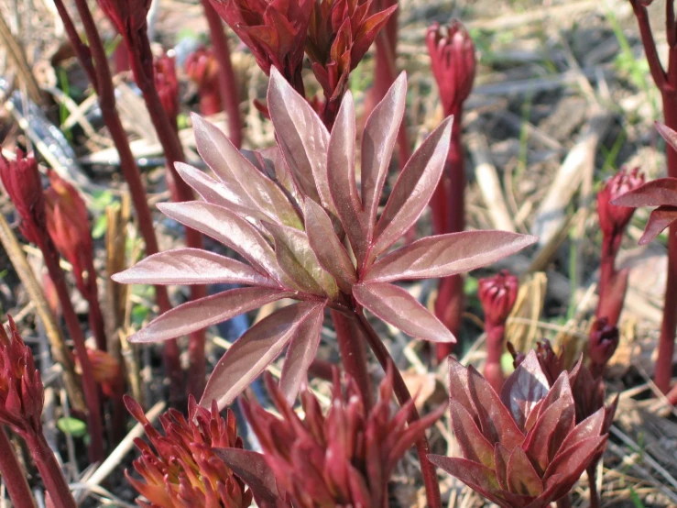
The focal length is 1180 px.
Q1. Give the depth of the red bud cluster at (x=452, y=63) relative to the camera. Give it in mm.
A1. Approximately 525 mm

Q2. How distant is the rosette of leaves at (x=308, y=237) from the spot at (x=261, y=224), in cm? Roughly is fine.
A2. Approximately 2 cm

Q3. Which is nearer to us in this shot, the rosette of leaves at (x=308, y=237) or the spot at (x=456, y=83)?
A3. The rosette of leaves at (x=308, y=237)

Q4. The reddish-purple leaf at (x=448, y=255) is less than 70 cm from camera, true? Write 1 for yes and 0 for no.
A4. 1

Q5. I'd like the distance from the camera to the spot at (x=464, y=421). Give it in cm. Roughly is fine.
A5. Approximately 38 cm

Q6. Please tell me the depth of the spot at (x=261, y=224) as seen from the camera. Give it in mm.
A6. Approximately 377 mm

